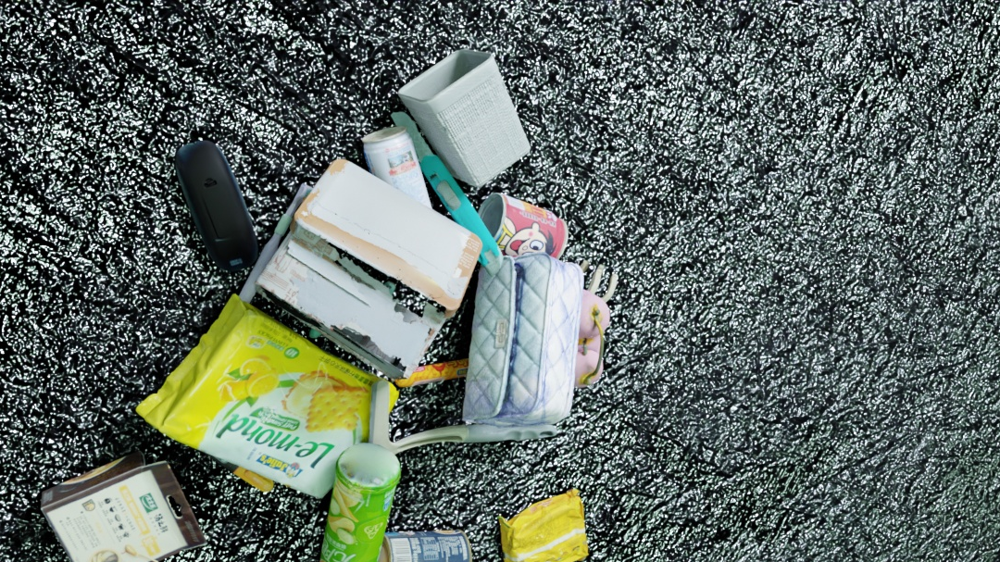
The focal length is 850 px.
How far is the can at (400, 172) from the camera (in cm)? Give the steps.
Opposite edges: (402, 126), (426, 207)
True span across the view ≈ 9.2 cm
Span in the image = sqrt((426 - 402)^2 + (207 - 126)^2) = 84 px
Depth = focal length * true span / span in the image = 850 * 9.2 / 84 = 93.1 cm
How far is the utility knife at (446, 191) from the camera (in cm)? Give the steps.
Opposite edges: (397, 112), (498, 268)
True span across the view ≈ 20.3 cm
Span in the image = sqrt((498 - 397)^2 + (268 - 112)^2) = 186 px
Depth = focal length * true span / span in the image = 850 * 20.3 / 186 = 92.8 cm
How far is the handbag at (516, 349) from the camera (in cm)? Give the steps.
Opposite edges: (534, 252), (515, 426)
True span across the view ≈ 19.6 cm
Span in the image = sqrt((534 - 515)^2 + (426 - 252)^2) = 175 px
Depth = focal length * true span / span in the image = 850 * 19.6 / 175 = 95.2 cm
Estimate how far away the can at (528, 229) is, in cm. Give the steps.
Opposite edges: (478, 210), (567, 242)
True span across the view ≈ 11.0 cm
Span in the image = sqrt((567 - 478)^2 + (242 - 210)^2) = 95 px
Depth = focal length * true span / span in the image = 850 * 11.0 / 95 = 98.4 cm
